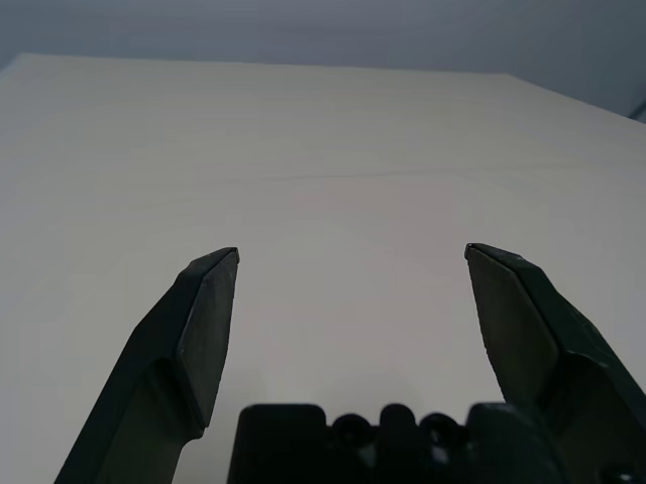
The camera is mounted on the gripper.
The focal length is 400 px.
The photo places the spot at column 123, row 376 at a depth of 2.8 inches.
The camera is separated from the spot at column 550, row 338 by 3.2 inches.
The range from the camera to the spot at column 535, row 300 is 3.5 inches.
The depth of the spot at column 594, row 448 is 2.9 inches.
